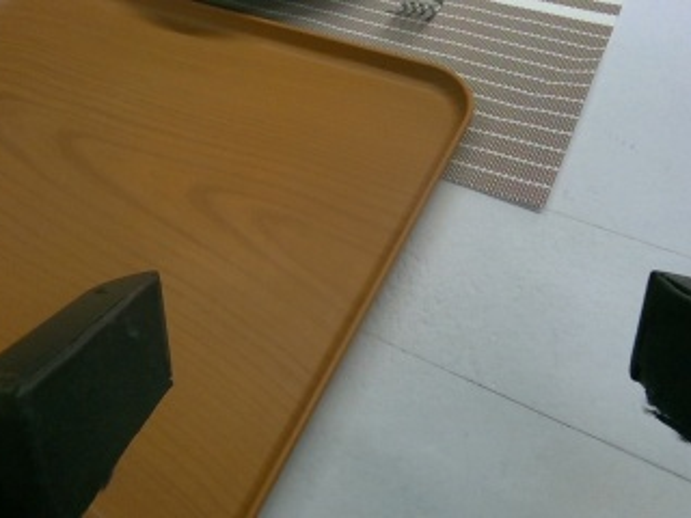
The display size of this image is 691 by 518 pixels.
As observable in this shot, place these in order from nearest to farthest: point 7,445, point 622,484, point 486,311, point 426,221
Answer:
point 7,445
point 622,484
point 486,311
point 426,221

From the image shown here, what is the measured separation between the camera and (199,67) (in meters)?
0.290

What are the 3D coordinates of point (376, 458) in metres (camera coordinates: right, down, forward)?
(0.012, 0.074, 0.174)

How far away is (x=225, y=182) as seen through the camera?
0.243 metres

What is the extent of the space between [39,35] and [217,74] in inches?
5.66

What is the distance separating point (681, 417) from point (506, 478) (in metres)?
0.101

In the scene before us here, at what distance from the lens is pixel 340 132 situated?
252 mm

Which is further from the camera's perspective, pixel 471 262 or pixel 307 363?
pixel 471 262

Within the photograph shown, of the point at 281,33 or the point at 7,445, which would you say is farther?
the point at 281,33

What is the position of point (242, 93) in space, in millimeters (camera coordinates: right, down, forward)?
(-60, -96, 274)

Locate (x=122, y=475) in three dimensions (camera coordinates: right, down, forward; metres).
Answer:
(-0.083, 0.081, 0.176)

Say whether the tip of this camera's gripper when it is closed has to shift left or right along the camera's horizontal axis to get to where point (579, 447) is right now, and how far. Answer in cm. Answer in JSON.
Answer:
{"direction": "right", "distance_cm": 7.5}

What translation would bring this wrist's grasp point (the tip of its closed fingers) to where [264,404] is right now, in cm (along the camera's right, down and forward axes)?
(-4.3, 5.1, 7.2)

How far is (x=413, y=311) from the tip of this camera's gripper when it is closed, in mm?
93

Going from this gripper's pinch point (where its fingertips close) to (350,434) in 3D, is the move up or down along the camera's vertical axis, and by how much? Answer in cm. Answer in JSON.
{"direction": "down", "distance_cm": 6.1}

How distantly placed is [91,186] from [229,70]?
10.6cm

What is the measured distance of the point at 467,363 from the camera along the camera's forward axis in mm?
189

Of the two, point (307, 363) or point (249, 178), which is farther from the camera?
point (249, 178)

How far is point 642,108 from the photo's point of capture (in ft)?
0.814

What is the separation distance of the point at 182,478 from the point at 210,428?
1.9 cm

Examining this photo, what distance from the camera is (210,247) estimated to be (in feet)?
0.733

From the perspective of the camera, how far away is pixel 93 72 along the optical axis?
299 millimetres

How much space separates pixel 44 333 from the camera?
0.068 metres

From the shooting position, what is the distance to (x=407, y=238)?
209 mm

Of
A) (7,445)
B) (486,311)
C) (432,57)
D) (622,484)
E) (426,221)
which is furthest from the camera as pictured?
(432,57)

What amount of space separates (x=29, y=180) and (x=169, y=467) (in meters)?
0.180
